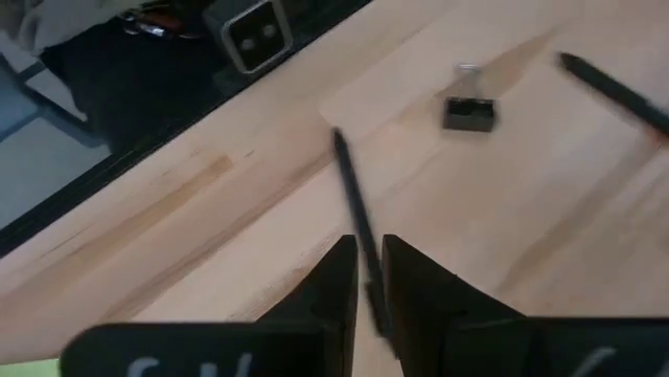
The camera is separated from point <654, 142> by 211 mm.
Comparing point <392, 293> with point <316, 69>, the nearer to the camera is point <392, 293>.
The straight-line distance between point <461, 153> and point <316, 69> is 125 mm.
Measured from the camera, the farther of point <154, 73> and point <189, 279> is point <154, 73>.
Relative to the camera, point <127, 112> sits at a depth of 261 mm.
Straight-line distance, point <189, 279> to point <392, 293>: 162 mm.
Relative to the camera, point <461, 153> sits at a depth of 222 mm.
